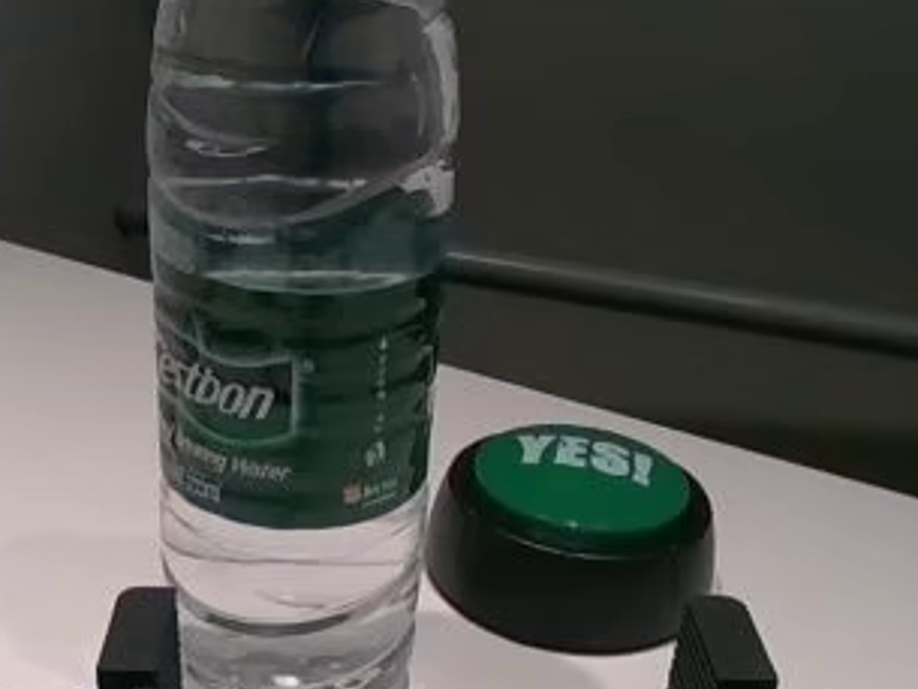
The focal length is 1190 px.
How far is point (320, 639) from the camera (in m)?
0.25
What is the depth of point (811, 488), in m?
0.39
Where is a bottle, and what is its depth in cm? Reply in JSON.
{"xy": [305, 46], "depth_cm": 19.6}
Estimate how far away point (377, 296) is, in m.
0.22
